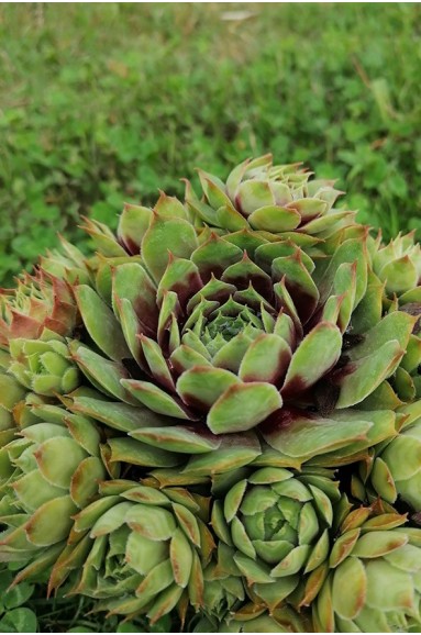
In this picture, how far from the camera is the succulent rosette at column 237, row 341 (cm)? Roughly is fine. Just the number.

45

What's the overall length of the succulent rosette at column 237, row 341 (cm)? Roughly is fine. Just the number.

13

